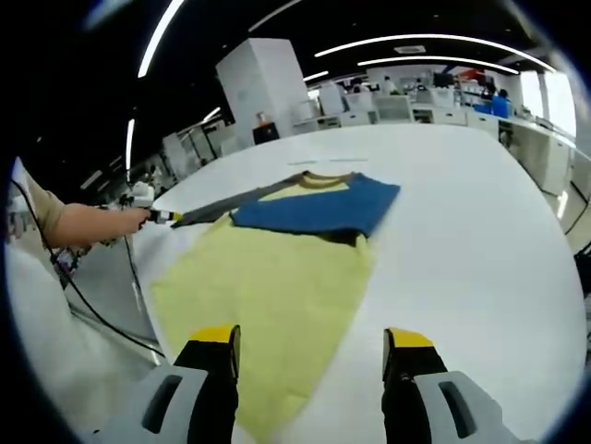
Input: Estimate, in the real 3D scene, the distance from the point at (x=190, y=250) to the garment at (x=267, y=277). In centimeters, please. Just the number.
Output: 22.2
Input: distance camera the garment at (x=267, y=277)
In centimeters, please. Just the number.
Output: 22.5
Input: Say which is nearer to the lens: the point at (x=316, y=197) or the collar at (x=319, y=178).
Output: point at (x=316, y=197)
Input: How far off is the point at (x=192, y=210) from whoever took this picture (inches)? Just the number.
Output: 22.5
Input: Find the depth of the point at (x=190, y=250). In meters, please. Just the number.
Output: 0.345
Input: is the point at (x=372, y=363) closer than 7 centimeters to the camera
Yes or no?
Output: no
